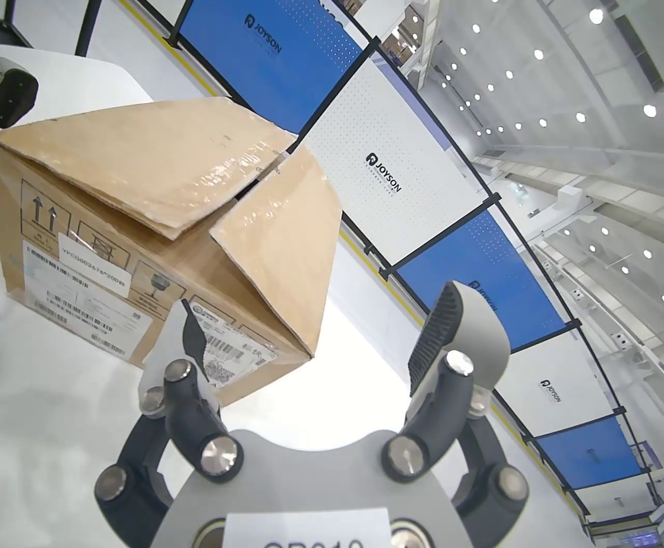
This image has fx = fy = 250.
The 3D distance between the surface at (x=368, y=236) and the surface at (x=419, y=147) comes to 91 cm.
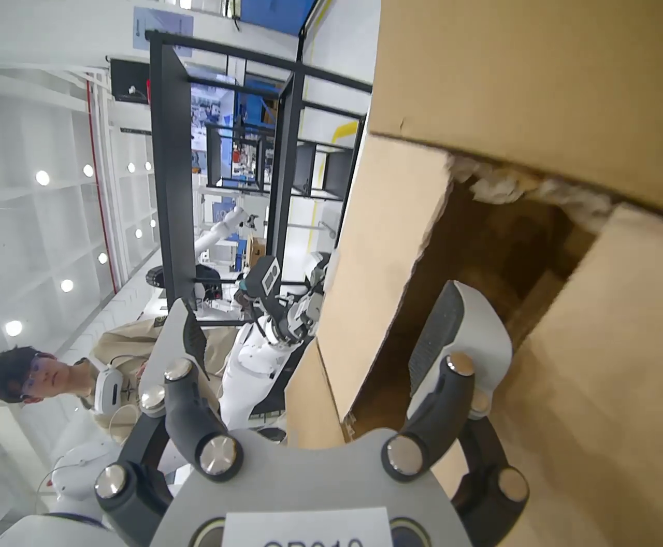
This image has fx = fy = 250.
The 3D distance between the surface at (x=340, y=80) and the surface at (x=430, y=413) comes to 82 cm.
